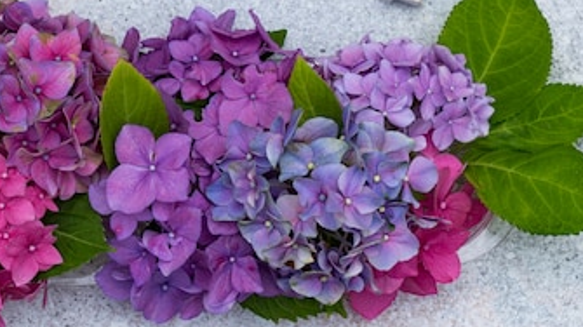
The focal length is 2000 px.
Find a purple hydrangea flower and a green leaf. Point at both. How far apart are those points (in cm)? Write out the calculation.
Purple hydrangea flower: at (148, 169), depth ≈ 90.1 cm
Green leaf: at (542, 190), depth ≈ 92.5 cm
Difference in the image plane ≈ 18.1 cm
Depth difference = 92.5 - 90.1 = 2.4 cm
Total distance = sqrt(difference in the image plane^2 + depth difference^2) = sqrt(18.1^2 + 2.4^2) = 18.3 cm
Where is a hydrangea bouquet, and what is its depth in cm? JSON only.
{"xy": [185, 159], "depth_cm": 90.5}
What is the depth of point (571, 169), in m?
0.929
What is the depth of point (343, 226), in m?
0.889
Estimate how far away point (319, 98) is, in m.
0.911
